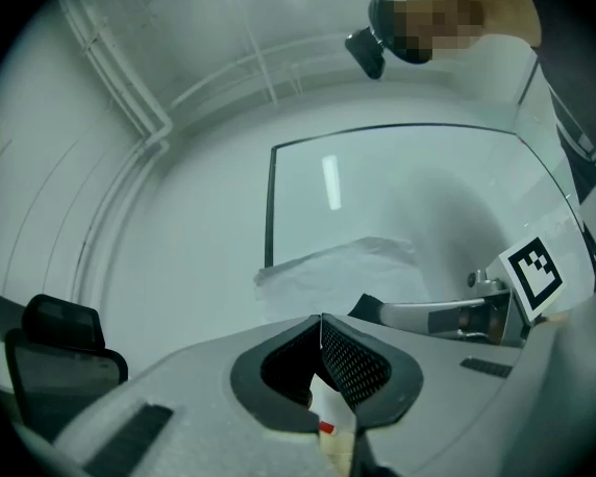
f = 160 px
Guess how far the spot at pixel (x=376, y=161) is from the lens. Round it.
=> roughly 35 cm
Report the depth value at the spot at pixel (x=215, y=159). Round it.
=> roughly 125 cm
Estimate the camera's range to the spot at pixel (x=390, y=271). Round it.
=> roughly 23 cm
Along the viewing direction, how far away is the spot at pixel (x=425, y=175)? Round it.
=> roughly 29 cm
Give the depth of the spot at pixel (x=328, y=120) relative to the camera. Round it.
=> roughly 106 cm
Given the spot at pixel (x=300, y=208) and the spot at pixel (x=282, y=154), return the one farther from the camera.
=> the spot at pixel (x=282, y=154)
